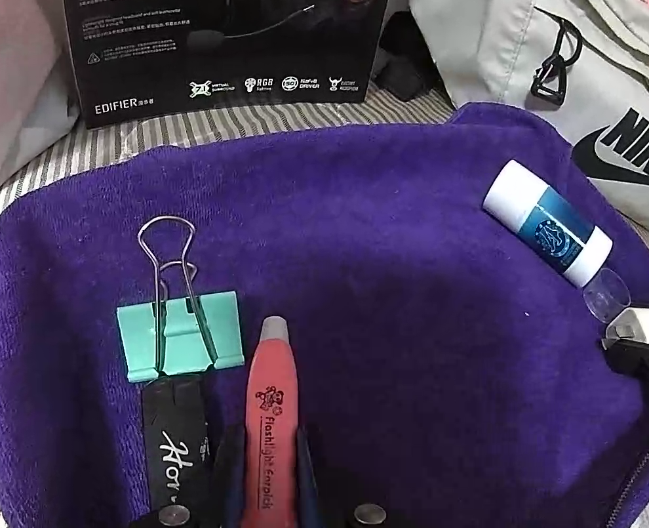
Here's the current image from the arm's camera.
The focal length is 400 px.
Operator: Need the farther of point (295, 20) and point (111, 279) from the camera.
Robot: point (295, 20)
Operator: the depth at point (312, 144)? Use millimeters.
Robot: 186 millimeters
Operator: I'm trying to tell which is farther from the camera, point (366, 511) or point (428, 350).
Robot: point (428, 350)
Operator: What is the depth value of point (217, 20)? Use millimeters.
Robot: 214 millimeters
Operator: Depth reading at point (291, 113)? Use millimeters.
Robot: 276 millimeters
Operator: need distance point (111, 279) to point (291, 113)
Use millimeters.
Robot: 185 millimeters
